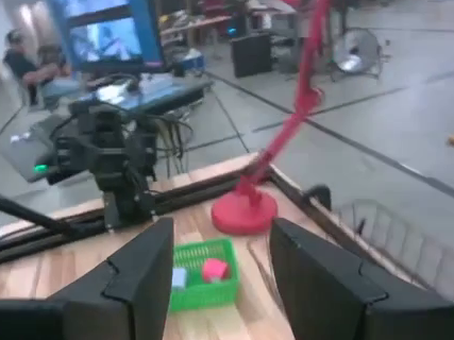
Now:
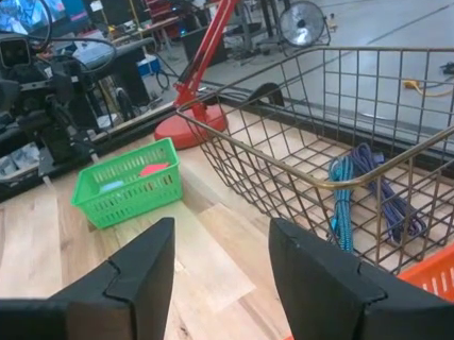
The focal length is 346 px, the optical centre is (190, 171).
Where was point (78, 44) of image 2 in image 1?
[144, 75]
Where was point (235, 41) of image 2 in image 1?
[283, 54]
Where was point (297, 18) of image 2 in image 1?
[350, 44]
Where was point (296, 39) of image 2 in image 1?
[345, 65]
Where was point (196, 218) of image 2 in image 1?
[246, 330]
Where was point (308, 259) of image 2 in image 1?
on the gripper
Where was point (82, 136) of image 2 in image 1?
[144, 189]
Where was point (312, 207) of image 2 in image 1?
out of view
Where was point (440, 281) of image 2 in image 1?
out of view
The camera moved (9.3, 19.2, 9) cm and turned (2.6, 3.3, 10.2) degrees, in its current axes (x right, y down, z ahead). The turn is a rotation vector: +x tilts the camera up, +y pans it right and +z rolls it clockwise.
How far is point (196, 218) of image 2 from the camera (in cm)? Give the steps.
Match in image 1: (246, 330)
Lens distortion: small
With the camera's turn undone = (246, 330) rotated by (-2.6, -3.3, -10.2) degrees = (256, 337)
Parallax in y = 337 - 218 = 119 px
Pixels from centre = 337 - 171 = 166 px
Depth = (focal length * move down - pixels from centre * move ahead) / parallax = (346 * 19.2 - 166 * 9) / 119 = (6643.2 - 1494) / 119 = 5149.2 / 119 = 43.3 cm
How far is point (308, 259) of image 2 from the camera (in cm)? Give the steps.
Match in image 1: it moves with the camera, so can't triangulate
Depth by eye: about 7.8 cm
